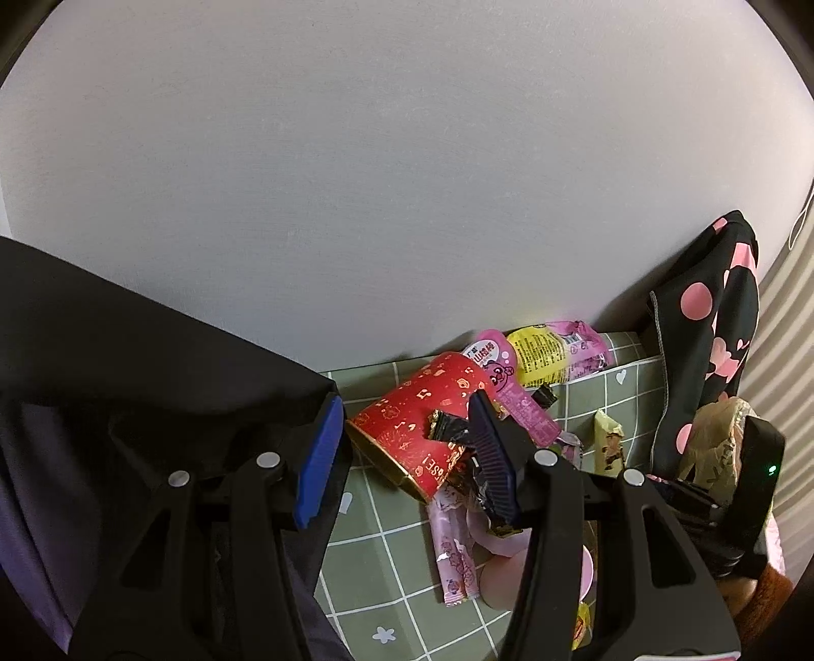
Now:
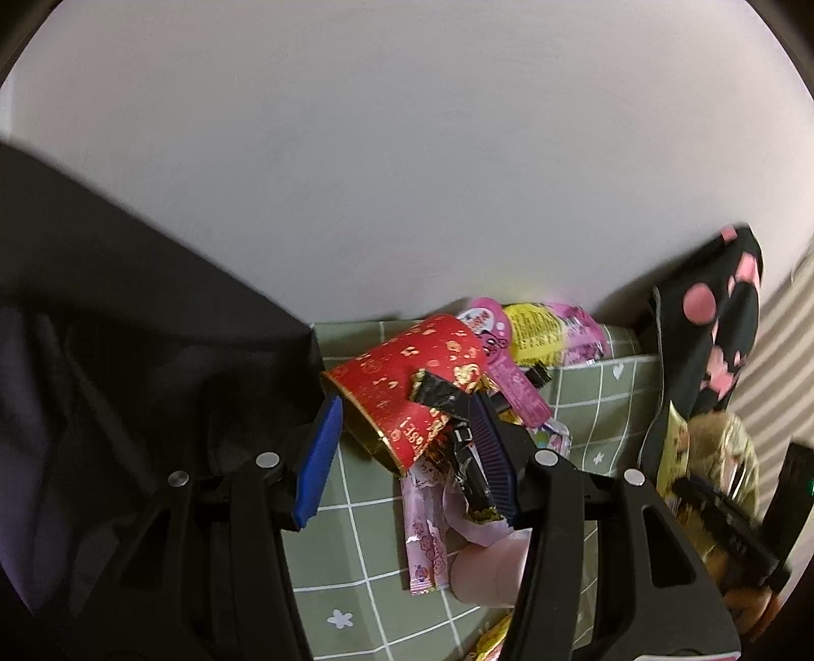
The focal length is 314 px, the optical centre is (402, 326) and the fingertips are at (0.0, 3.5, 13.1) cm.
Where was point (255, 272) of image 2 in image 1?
[272, 333]
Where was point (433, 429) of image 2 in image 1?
[452, 460]
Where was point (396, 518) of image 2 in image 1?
[425, 540]
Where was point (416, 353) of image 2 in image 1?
[430, 395]
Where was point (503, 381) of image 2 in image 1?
[512, 406]
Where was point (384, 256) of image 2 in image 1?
[392, 306]
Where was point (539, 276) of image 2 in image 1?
[544, 299]
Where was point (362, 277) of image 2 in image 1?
[373, 326]
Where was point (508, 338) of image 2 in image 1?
[513, 365]
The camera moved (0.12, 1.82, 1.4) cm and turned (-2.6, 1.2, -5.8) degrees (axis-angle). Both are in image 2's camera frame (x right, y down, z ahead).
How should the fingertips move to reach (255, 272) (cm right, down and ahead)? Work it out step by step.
In image 1: (272, 333)
Lens distortion: too large to triangulate
Depth ~ 15.6 cm
Right of the camera ~ -8.0 cm
Down from the camera ~ -3.0 cm
From the fingertips = (right, down, depth) - fingertips = (-8.0, -3.0, 15.6) - (0.0, 3.5, 13.1) = (-8.0, -6.5, 2.5) cm
Between the fingers? no
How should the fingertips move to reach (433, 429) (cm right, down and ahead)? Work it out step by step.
In image 1: (452, 460)
Lens distortion: too large to triangulate
Depth ~ 16.0 cm
Right of the camera ~ 1.6 cm
Down from the camera ~ 5.5 cm
From the fingertips = (right, down, depth) - fingertips = (1.6, 5.5, 16.0) - (0.0, 3.5, 13.1) = (1.6, 2.0, 2.9) cm
Between the fingers? no
